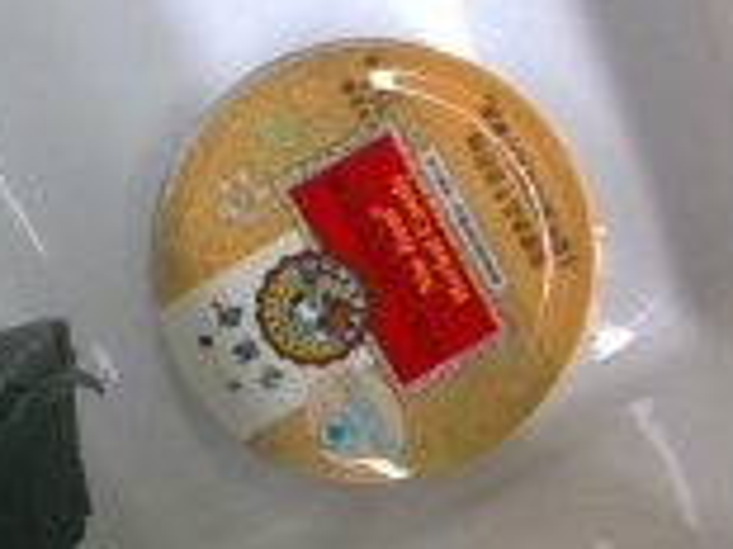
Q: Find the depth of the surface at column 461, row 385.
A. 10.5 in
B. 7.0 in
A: B. 7.0 in
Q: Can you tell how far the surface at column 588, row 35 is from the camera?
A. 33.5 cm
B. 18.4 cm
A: B. 18.4 cm
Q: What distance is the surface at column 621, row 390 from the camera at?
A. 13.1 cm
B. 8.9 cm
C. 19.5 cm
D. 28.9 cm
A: C. 19.5 cm
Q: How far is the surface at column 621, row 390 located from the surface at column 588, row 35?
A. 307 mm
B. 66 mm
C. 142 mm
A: B. 66 mm
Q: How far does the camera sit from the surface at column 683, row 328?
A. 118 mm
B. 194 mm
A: B. 194 mm
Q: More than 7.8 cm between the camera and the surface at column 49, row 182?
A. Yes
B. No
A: A. Yes
